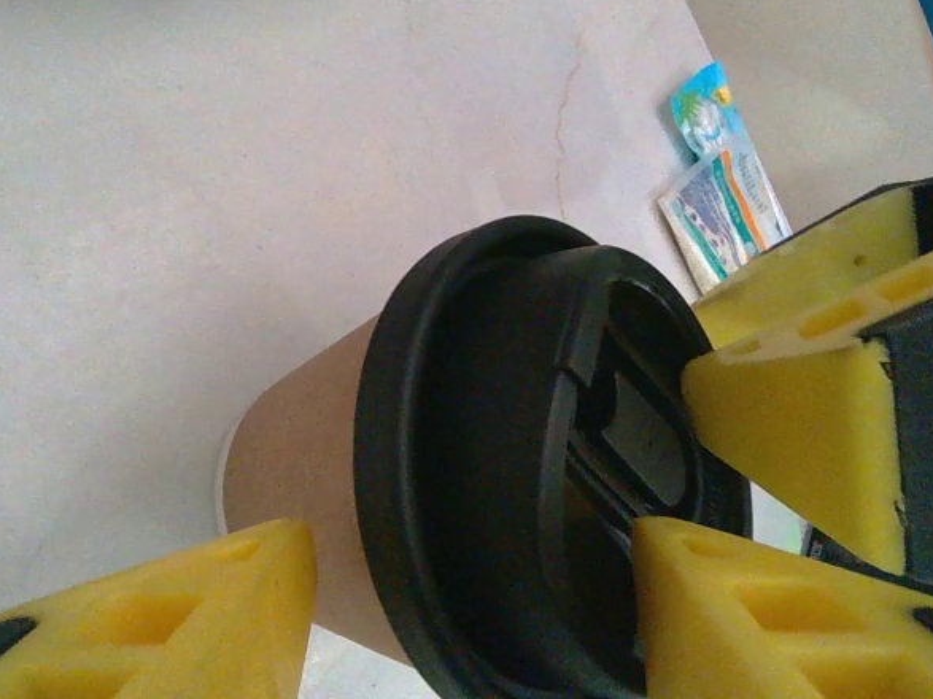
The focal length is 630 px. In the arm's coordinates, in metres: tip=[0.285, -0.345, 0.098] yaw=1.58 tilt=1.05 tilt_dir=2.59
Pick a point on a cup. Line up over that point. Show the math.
Cup: pixel (425, 461)
Where the gripper would land: (467, 549)
Error right in the picture ≈ -0.011 m
Error up in the picture ≈ 0.012 m
Picture right, in the arm's axes = (cos(yaw), sin(yaw)) = (cos(1.58), sin(1.58)) = (-0.009, 1.000)
Picture up, in the arm's axes = (-sin(yaw), cos(yaw)) = (-1.000, -0.009)
Move = error right × picture right + error up × picture up = -0.011 × (-0.009, 1.000) + 0.012 × (-1.000, -0.009) = (-0.012, -0.011) m
New position = tip + move = (0.285, -0.345) + (-0.012, -0.011) = (0.273, -0.356) m
Length of the move = √((-0.012)² + (-0.011)²) = 0.016 m
Lined up before the move (within 0.02 m)? 0.016 < 0.02, so yes
